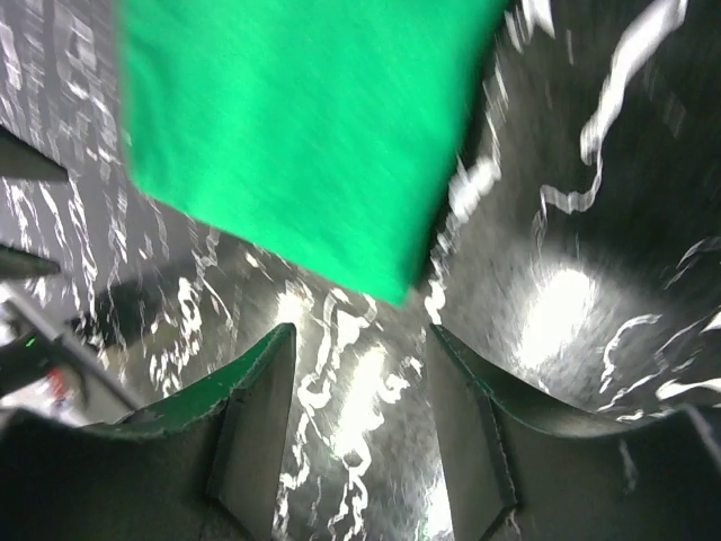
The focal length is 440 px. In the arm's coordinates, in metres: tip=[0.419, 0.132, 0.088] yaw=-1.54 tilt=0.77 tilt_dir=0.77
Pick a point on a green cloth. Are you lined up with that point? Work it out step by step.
Green cloth: at (299, 124)
Spot straight below the gripper: (446, 272)
Offset right in the picture ≈ -0.072 m
Offset up in the picture ≈ 0.067 m
Picture right, in the arm's axes = (cos(yaw), sin(yaw)) = (cos(-1.54), sin(-1.54)) = (0.031, -1.000)
Picture up, in the arm's axes = (-sin(yaw), cos(yaw)) = (1.000, 0.031)
Move = offset right × picture right + offset up × picture up = -0.072 × (0.031, -1.000) + 0.067 × (1.000, 0.031) = (0.065, 0.074) m
Target = tip + move = (0.419, 0.132) + (0.065, 0.074) = (0.484, 0.206) m
Distance to move = √(0.065² + 0.074²) = 0.098 m
Lined up (within 0.02 m)? 0.098 ≥ 0.02, so no
